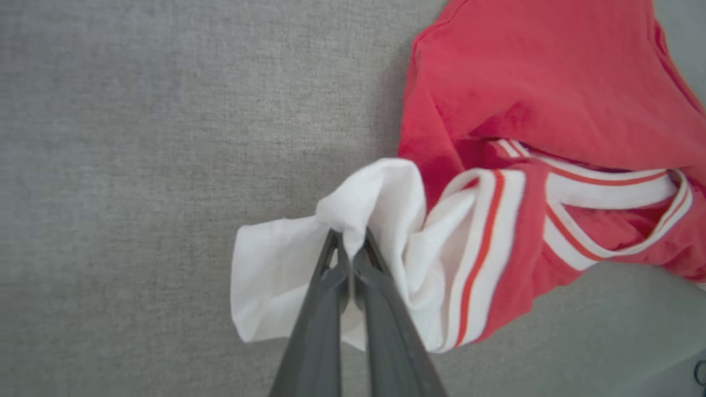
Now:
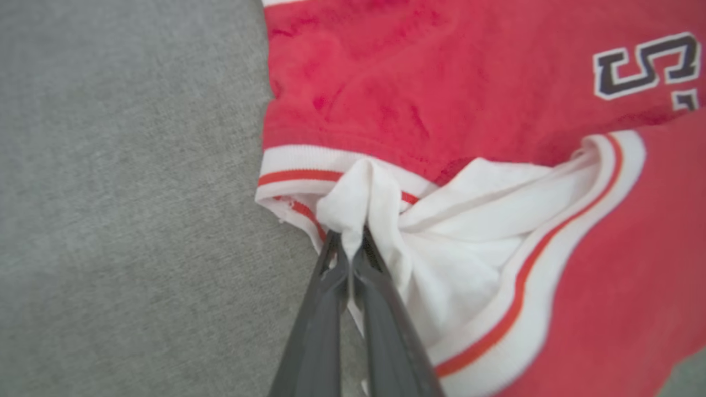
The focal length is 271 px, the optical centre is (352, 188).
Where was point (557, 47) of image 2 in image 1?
out of view
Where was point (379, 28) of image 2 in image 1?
out of view
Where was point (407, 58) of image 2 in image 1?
out of view
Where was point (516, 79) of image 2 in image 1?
out of view
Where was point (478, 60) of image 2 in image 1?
out of view
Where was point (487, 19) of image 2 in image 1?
out of view
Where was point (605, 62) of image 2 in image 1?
out of view
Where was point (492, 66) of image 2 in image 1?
out of view
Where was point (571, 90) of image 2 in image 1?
out of view
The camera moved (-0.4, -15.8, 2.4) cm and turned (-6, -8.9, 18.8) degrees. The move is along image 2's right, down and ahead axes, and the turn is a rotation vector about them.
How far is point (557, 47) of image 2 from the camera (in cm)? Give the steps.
Match in image 1: out of view, so can't triangulate
Depth by eye ~ 12.9 cm
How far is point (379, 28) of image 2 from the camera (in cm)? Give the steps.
Match in image 1: out of view, so can't triangulate
Depth by eye ~ 12.0 cm
